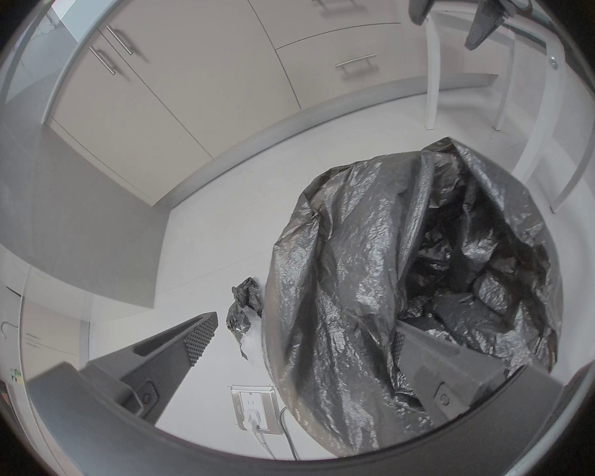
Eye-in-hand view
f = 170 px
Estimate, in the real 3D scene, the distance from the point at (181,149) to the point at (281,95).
40.3 cm
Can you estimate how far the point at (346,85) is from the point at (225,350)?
88.9 cm
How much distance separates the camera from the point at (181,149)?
49.0 cm
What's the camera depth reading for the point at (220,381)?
31.6 cm
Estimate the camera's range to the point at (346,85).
44.3 cm
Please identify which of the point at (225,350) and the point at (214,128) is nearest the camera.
the point at (225,350)
